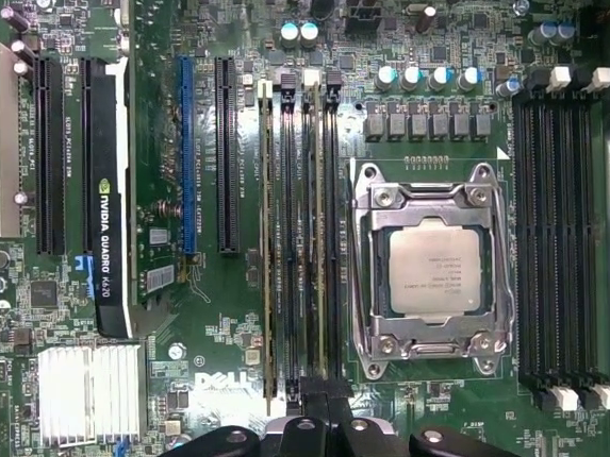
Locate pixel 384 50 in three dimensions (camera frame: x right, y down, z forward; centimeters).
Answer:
(3.9, -8.7, 20.7)

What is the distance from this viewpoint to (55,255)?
0.638 ft

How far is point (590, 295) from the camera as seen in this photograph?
0.206 metres

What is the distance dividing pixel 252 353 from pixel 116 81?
0.130 meters

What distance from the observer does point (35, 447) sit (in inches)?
7.52

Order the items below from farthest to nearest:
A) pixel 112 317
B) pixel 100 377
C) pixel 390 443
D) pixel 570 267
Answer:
pixel 570 267 > pixel 100 377 > pixel 112 317 > pixel 390 443

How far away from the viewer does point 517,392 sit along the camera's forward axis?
206mm

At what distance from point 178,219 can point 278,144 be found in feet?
0.195

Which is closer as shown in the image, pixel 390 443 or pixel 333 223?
pixel 390 443

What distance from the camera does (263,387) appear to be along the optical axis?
199mm

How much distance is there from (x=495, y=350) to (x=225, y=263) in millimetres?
136

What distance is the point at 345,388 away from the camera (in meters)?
0.144

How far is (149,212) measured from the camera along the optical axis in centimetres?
14.1

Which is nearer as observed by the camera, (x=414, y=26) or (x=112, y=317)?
(x=112, y=317)

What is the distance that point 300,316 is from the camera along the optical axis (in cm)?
19.8

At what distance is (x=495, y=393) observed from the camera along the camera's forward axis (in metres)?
0.205

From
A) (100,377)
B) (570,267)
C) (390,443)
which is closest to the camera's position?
(390,443)

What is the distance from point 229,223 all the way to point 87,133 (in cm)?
7.7

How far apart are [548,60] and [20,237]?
27.1 cm

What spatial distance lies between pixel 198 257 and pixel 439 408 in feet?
0.450

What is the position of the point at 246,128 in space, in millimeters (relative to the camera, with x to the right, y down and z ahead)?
(-28, -48, 202)

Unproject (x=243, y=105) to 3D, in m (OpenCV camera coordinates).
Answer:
(-0.029, -0.059, 0.201)

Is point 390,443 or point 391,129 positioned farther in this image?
point 391,129
